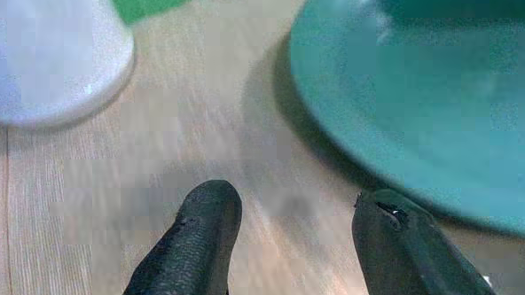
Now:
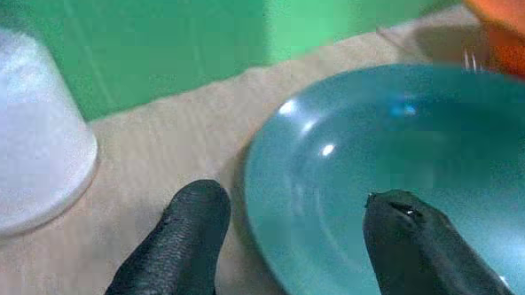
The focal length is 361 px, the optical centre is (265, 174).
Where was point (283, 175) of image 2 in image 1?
[331, 48]
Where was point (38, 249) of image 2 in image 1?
[81, 138]
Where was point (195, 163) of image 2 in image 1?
[234, 54]
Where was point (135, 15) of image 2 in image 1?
out of view
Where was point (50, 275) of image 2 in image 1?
[94, 161]
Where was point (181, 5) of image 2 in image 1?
out of view
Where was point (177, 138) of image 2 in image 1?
[215, 33]
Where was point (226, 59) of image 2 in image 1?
out of view
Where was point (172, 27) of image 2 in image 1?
out of view
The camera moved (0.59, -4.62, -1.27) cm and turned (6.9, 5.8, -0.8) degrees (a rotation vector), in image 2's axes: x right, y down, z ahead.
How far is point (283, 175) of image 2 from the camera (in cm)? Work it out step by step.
In image 1: (331, 48)
Lens distortion: small
Without the rotation = (331, 48) rotated by (-6.9, -5.8, 0.8) degrees = (294, 97)
Parallax in y = 97 - 175 = -78 px
Pixels from centre = 97 - 174 = -77 px
Depth = (focal length * move down - pixels from centre * move ahead) / parallax = (361 * (-4.62) - (-77) * (-1.27)) / (-78) = (-1667.82 - 97.79) / (-78) = -1765.61 / (-78) = 22.6 cm
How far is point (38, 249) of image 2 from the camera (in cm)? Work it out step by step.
In image 1: (81, 138)
Lens distortion: small
Without the rotation = (81, 138) rotated by (-6.9, -5.8, 0.8) degrees = (34, 178)
Parallax in y = 178 - 249 = -71 px
Pixels from centre = 178 - 174 = 4 px
Depth = (focal length * move down - pixels from centre * move ahead) / parallax = (361 * (-4.62) - 4 * (-1.27)) / (-71) = (-1667.82 - (-5.08)) / (-71) = -1662.74 / (-71) = 23.4 cm
